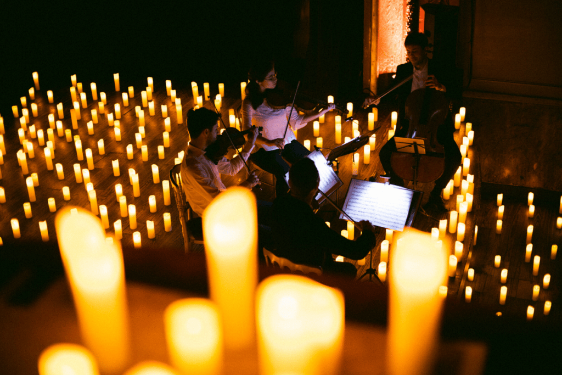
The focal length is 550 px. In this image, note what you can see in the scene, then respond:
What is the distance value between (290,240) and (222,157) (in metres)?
0.97

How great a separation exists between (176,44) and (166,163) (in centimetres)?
245

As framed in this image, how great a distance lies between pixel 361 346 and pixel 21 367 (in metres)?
0.68

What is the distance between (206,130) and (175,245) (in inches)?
42.6

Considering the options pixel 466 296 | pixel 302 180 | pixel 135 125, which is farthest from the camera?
pixel 135 125

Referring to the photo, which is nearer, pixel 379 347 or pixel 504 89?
pixel 379 347

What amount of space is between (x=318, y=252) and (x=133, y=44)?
16.3 feet

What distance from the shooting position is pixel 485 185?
4898 millimetres

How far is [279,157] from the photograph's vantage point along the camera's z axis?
4262mm

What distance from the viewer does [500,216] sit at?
4195 millimetres

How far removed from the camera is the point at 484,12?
18.2 ft

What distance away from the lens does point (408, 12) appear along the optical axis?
5738 millimetres

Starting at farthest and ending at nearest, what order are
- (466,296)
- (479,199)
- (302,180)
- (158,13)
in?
1. (158,13)
2. (479,199)
3. (466,296)
4. (302,180)

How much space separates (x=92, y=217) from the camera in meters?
1.14

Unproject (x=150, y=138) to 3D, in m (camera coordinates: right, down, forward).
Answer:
(-1.27, -0.48, 5.35)

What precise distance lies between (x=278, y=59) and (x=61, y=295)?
5504mm

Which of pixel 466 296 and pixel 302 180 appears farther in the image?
pixel 466 296

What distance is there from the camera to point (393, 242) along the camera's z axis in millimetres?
3857

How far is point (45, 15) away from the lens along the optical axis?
21.3 feet

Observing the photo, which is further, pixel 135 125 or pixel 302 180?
pixel 135 125

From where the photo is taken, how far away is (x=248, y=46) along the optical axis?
6.62 m

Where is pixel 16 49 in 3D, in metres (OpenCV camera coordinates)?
(-3.12, -1.63, 6.49)

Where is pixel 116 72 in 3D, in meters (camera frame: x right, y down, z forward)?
(-2.00, -1.40, 6.68)
